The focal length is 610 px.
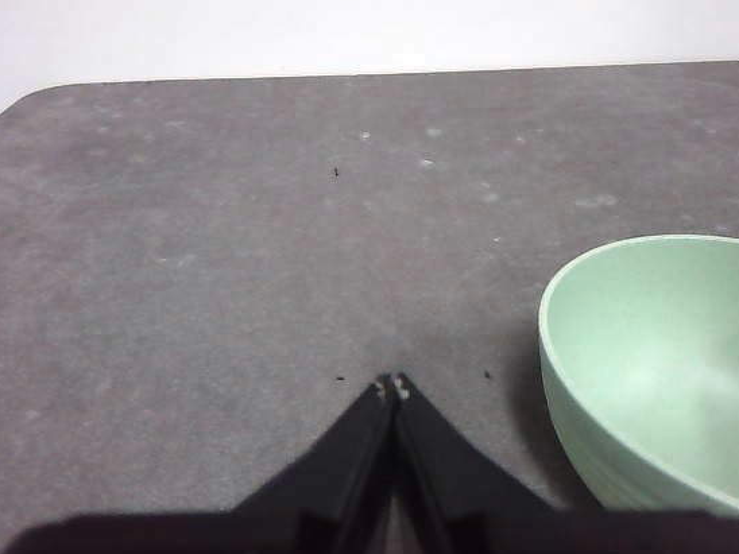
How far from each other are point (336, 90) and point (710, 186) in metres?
0.411

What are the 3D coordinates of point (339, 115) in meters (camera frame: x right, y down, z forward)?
(-0.032, -0.169, 0.638)

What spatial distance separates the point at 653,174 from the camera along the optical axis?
1.621ft

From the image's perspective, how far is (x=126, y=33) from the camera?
72.8cm

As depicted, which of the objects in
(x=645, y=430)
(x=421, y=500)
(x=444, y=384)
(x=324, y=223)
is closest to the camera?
(x=421, y=500)

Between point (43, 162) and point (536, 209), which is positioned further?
point (43, 162)

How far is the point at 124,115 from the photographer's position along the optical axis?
2.139 ft

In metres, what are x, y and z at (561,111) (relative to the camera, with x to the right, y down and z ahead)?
(0.200, -0.172, 0.629)

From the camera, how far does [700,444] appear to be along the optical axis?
25.4 cm

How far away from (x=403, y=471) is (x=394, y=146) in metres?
0.484

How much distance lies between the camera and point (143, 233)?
1.433 feet

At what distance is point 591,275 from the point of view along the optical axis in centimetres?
25.8

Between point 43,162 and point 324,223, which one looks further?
point 43,162

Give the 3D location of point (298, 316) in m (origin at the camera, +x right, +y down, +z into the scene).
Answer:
(-0.040, 0.022, 0.351)

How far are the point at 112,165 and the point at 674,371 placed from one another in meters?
0.468

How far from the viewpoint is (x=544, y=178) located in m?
0.495

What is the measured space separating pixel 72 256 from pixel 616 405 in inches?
13.57

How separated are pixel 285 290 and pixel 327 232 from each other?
0.073m

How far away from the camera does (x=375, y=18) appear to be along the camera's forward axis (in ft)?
2.407

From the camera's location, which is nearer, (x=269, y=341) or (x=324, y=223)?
(x=269, y=341)

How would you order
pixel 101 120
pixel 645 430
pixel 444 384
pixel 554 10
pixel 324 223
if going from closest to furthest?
1. pixel 645 430
2. pixel 444 384
3. pixel 324 223
4. pixel 101 120
5. pixel 554 10

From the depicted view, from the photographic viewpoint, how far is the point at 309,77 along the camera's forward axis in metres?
0.754

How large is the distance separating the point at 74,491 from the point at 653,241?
0.267m
